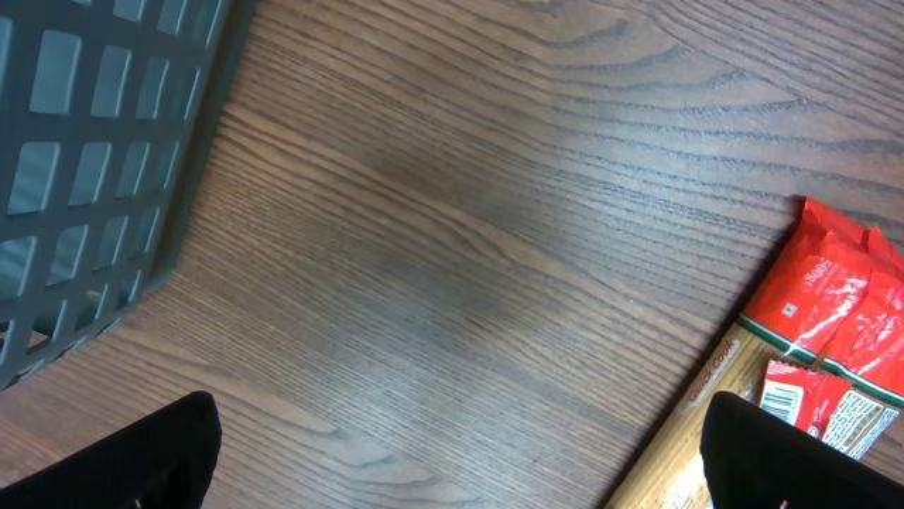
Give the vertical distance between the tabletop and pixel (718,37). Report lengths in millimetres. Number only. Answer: 0
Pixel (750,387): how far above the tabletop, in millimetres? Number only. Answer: 30
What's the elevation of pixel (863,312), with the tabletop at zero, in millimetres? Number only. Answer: 33
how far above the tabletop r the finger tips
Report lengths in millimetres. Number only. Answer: 171
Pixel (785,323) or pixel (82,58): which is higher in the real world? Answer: pixel (82,58)
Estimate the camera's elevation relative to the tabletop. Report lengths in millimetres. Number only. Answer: 257
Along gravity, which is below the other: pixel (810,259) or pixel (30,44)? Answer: pixel (810,259)
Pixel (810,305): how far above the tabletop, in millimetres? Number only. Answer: 29
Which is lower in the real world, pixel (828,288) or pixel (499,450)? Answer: pixel (499,450)
